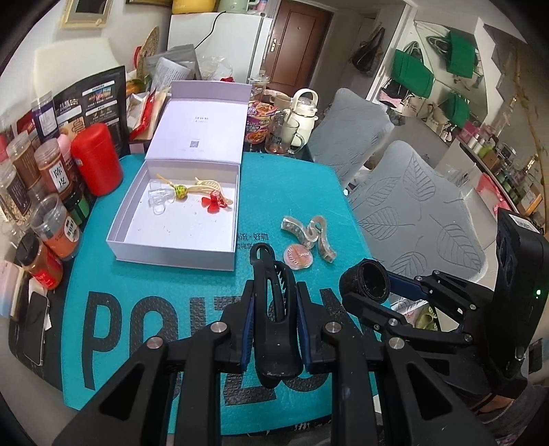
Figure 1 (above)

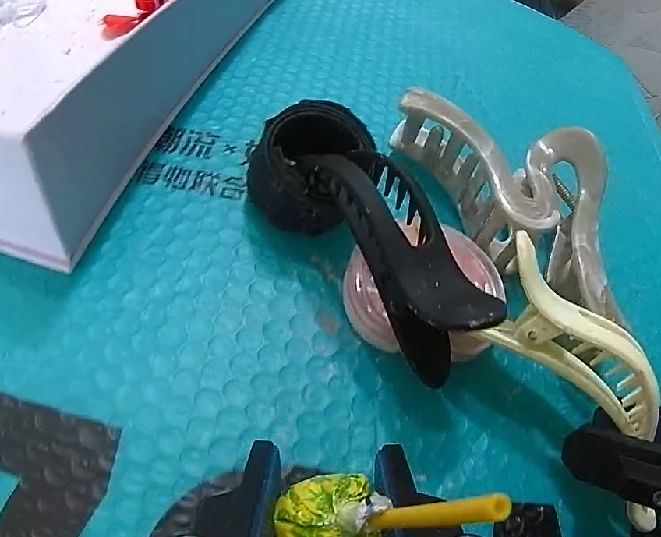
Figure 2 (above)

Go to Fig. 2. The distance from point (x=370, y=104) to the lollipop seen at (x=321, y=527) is 0.19 m.
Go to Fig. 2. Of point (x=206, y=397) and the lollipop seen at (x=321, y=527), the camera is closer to the lollipop seen at (x=321, y=527).
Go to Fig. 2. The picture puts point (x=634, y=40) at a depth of 0.54 m.
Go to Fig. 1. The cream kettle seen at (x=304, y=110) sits 0.56 m from the camera.
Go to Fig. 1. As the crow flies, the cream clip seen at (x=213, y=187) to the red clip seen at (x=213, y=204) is 0.04 m.
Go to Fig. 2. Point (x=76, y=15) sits 0.23 m from the camera.
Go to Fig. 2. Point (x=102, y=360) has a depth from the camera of 0.13 m.
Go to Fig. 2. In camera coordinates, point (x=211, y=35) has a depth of 0.20 m.
